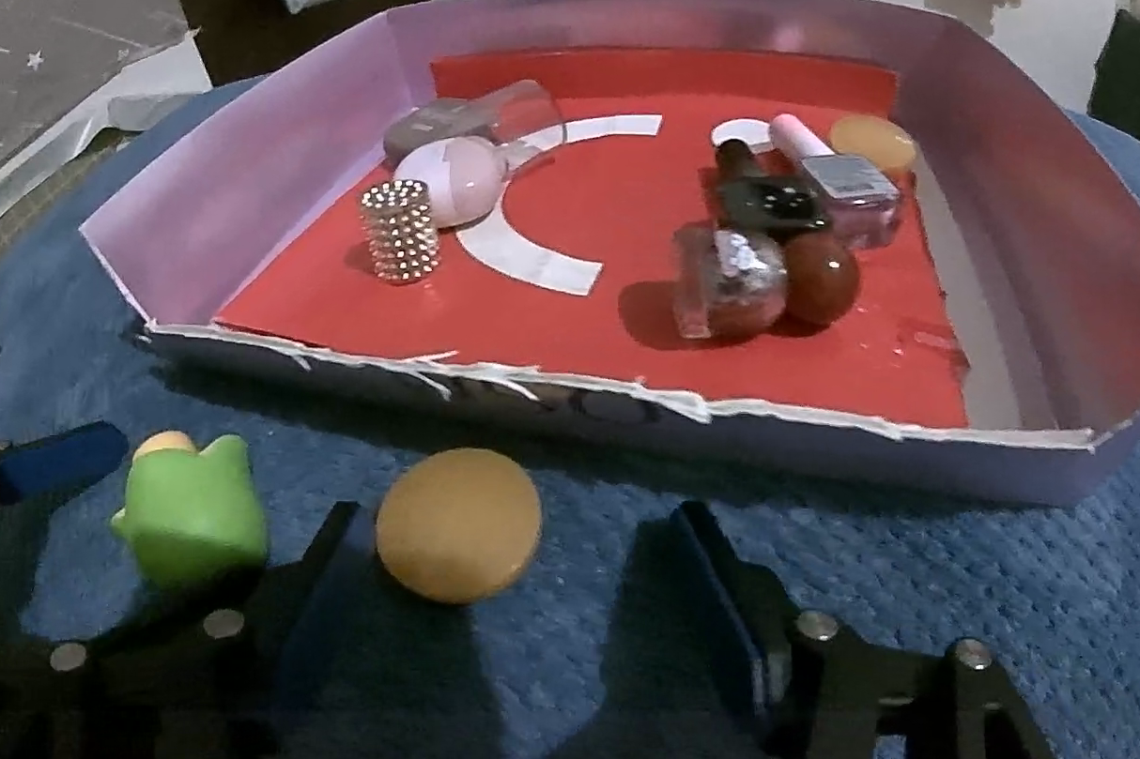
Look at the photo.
The direct distance between the flat tan disc located at (459, 524) and the lilac tray located at (797, 446) works out to 7.3 centimeters.
The direct distance between the silver bead cylinder located at (403, 235) and the brown ball located at (820, 280) works out to 13.4 centimeters.
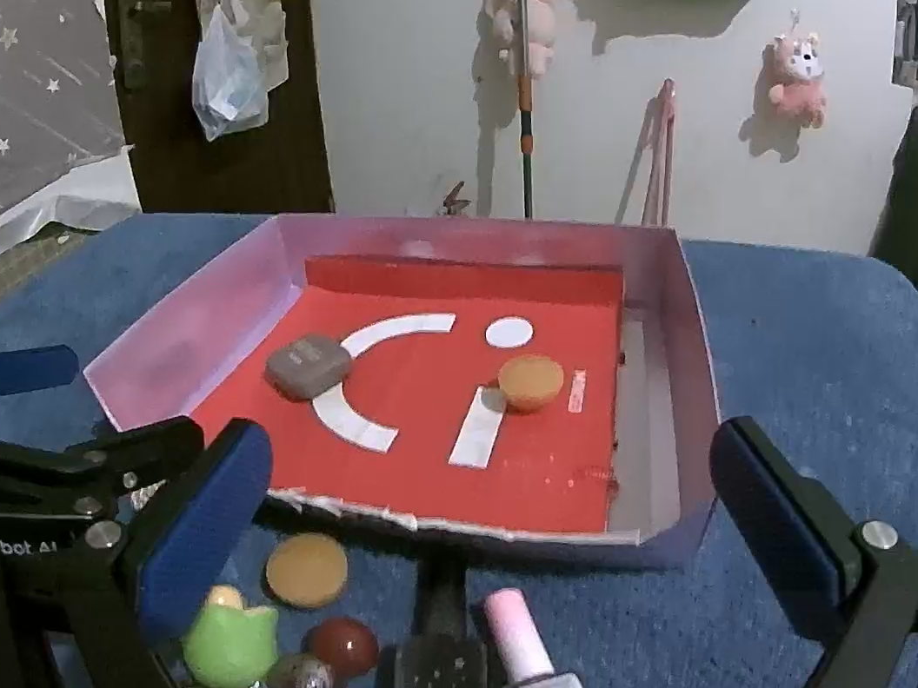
The direct distance between the grey rounded-square case located at (306, 366) and the orange round puff located at (529, 382) works out to 13.9 centimeters.
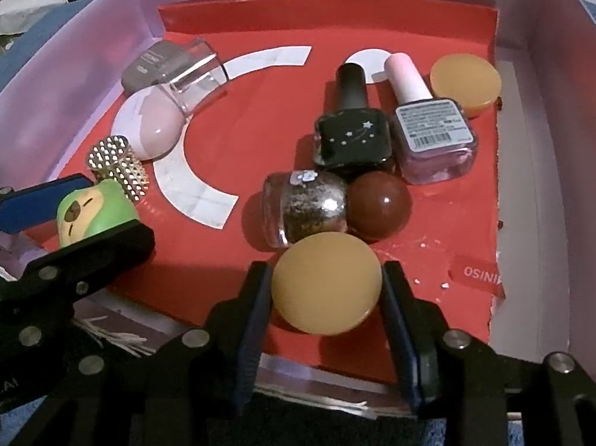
The direct distance between the brown ball located at (379, 205) and the tan round ball located at (327, 283) works out to 3.5 centimeters.
